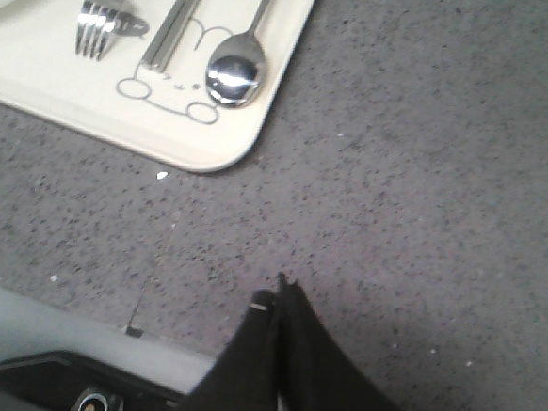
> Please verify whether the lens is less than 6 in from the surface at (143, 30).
No
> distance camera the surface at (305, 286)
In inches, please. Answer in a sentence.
The camera sees the surface at (305, 286) at a depth of 10.3 in.
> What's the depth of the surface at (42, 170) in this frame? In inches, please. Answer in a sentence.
Seen from the camera, the surface at (42, 170) lies at a depth of 10.8 in.
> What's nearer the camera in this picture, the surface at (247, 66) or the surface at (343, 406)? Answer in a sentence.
In the comparison between the surface at (247, 66) and the surface at (343, 406), the closer to the camera is the surface at (343, 406).
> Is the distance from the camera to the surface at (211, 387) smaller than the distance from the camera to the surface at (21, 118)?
Yes
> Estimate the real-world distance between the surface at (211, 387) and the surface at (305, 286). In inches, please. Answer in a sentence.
Measured point to point, the surface at (211, 387) and the surface at (305, 286) are 7.5 in apart.
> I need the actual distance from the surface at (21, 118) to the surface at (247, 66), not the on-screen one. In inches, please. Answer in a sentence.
The Euclidean distance from the surface at (21, 118) to the surface at (247, 66) measures 5.6 in.
